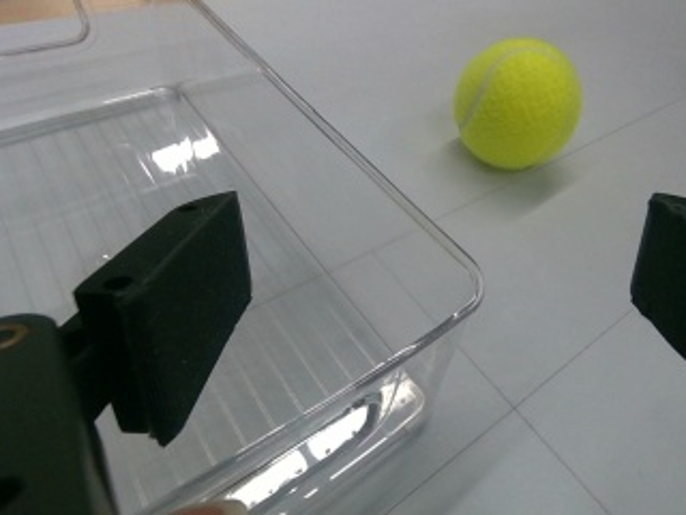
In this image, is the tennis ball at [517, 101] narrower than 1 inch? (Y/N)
N
